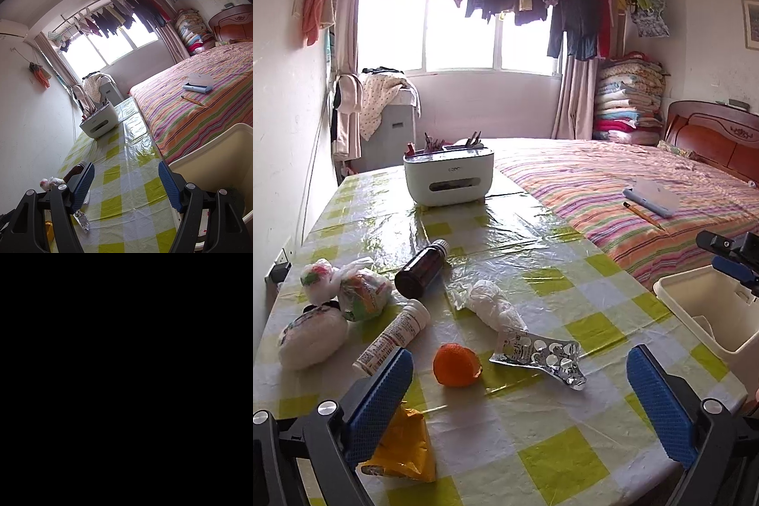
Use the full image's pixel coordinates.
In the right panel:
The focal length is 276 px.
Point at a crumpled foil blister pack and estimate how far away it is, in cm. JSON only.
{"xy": [540, 354], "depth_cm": 26.0}
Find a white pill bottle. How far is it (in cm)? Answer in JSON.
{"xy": [392, 338], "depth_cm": 25.1}
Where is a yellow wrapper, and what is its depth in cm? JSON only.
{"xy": [403, 448], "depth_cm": 16.1}
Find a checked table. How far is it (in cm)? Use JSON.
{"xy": [553, 466], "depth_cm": 18.1}
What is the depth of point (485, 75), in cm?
227.4
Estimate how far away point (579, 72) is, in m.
2.365
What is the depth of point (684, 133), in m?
2.018
